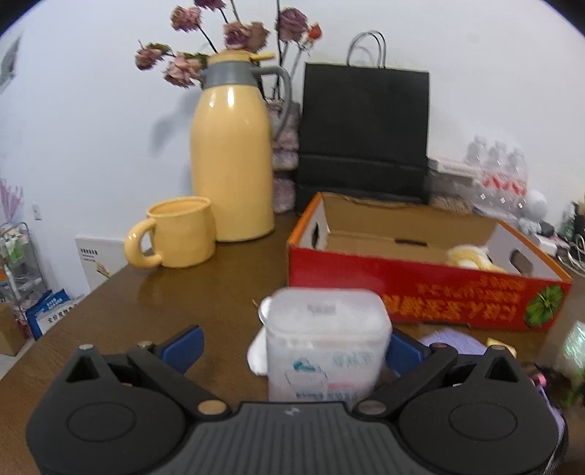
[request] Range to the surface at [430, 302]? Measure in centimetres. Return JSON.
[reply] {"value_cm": 22}
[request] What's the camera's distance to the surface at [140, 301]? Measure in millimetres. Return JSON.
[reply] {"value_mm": 271}
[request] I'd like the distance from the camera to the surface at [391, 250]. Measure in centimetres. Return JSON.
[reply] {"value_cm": 40}
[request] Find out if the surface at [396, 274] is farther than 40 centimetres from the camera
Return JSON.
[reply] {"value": false}
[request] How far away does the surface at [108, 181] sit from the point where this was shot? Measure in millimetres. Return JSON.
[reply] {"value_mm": 730}
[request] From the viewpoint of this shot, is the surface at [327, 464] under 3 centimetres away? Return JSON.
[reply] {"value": false}
